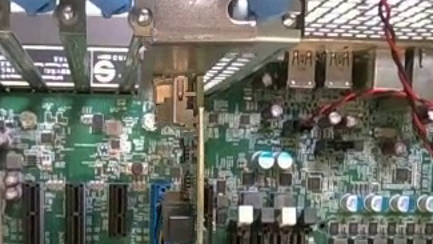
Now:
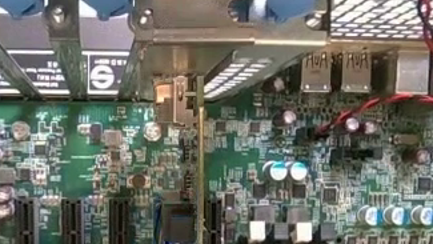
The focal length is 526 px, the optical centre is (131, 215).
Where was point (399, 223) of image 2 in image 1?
[378, 210]
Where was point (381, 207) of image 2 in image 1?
[362, 195]
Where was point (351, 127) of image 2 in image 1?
[333, 120]
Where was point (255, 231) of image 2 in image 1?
[243, 215]
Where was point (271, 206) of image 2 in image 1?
[259, 192]
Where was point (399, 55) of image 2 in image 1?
[376, 54]
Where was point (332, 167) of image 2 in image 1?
[316, 157]
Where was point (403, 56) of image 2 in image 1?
[380, 55]
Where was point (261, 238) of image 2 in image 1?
[249, 221]
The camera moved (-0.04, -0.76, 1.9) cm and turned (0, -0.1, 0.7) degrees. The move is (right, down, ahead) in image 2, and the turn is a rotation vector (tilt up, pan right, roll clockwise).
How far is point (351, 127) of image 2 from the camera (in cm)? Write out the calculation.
In image 1: (333, 120)
Lens distortion: small
Corrected for the turn = (333, 120) rotated by (0, 0.1, -0.7) degrees = (333, 117)
Disparity in x = 333 - 351 = -18 px
Pixels from centre = 333 - 131 = 202 px
Depth = (focal length * move right - pixels from centre * move ahead) / disparity = (526 * (-0.04) - 202 * 1.9) / (-18) = (-21.04 - 383.8) / (-18) = -404.84 / (-18) = 22.5 cm
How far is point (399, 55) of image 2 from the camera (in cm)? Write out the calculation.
In image 1: (376, 54)
Lens distortion: small
Corrected for the turn = (376, 54) rotated by (0, 0.1, -0.7) degrees = (375, 51)
Disparity in x = 375 - 399 = -24 px
Pixels from centre = 375 - 131 = 244 px
Depth = (focal length * move right - pixels from centre * move ahead) / disparity = (526 * (-0.04) - 244 * 1.9) / (-24) = (-21.04 - 463.6) / (-24) = -484.64 / (-24) = 20.2 cm
